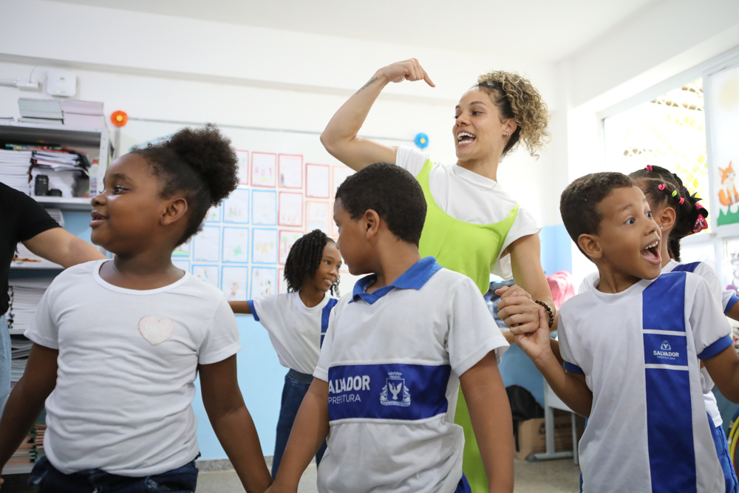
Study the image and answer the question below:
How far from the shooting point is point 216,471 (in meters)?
3.41

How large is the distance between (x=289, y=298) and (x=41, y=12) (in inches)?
103

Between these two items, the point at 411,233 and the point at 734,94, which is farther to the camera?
the point at 734,94

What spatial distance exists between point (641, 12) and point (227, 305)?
12.1 ft

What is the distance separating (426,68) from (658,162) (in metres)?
1.83

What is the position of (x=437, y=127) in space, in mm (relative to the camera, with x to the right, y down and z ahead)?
(525, -924, 4184)

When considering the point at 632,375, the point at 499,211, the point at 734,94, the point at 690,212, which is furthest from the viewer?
the point at 734,94

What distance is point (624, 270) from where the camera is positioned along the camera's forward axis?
1.15m

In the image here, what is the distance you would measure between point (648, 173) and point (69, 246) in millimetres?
1693

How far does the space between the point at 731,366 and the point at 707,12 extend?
303 cm

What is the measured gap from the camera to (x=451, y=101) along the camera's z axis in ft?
13.8

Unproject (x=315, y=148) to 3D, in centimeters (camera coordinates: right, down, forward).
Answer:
(-39, -71, 391)

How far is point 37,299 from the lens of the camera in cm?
303

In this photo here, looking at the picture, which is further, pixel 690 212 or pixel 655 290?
pixel 690 212

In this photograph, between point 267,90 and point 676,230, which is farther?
point 267,90

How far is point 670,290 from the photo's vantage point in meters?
1.07

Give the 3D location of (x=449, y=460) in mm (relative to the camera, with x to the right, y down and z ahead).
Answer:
(138, 370, 930)

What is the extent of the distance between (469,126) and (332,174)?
2.57m

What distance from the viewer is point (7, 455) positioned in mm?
1054

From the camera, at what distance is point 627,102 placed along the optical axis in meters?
4.09

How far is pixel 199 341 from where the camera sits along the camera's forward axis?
3.38 ft

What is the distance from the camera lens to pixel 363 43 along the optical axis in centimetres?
397

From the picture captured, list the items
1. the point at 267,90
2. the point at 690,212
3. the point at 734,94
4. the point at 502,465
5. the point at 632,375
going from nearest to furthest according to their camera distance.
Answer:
the point at 502,465 → the point at 632,375 → the point at 690,212 → the point at 734,94 → the point at 267,90
